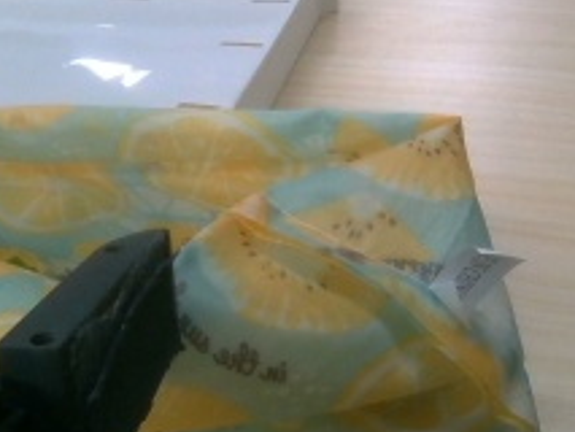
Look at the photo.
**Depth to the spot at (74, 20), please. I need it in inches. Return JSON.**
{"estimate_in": 17.3}

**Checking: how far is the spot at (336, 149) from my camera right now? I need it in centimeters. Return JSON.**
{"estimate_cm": 16.0}

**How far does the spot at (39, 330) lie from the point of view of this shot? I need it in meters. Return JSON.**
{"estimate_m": 0.070}

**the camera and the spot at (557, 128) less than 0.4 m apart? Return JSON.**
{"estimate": true}

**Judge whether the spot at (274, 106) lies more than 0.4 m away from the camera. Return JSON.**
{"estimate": false}

